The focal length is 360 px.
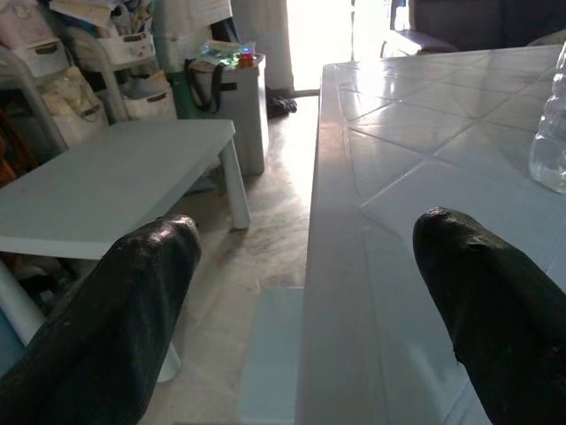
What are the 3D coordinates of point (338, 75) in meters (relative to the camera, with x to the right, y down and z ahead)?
(0.090, -0.224, 0.585)

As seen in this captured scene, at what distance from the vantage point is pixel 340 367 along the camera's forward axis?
141 mm

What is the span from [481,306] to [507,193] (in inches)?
7.97

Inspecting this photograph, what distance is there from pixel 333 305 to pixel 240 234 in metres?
1.197

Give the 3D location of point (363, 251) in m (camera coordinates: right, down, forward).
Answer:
(0.045, 0.022, 0.201)

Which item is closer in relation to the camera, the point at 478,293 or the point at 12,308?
the point at 478,293

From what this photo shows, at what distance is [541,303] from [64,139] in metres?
1.510

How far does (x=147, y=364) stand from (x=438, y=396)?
0.107 metres

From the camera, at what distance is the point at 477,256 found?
2.89 inches

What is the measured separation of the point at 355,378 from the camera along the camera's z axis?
0.448 feet

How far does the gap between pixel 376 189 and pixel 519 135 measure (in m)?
0.171

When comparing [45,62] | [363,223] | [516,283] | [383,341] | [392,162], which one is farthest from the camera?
[45,62]

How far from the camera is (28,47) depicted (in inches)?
44.80

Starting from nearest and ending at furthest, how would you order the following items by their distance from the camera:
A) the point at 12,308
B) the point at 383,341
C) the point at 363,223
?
the point at 383,341, the point at 363,223, the point at 12,308

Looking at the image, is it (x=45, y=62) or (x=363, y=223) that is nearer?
(x=363, y=223)

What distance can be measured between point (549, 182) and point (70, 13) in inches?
56.95

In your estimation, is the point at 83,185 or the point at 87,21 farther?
the point at 87,21

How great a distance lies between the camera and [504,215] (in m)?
0.218

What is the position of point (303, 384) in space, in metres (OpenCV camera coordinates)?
(0.008, 0.066, 0.136)

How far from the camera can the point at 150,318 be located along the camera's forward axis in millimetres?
71

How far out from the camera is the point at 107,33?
1210 mm

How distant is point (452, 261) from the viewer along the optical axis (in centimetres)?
8.2

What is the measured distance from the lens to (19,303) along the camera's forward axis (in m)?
0.908
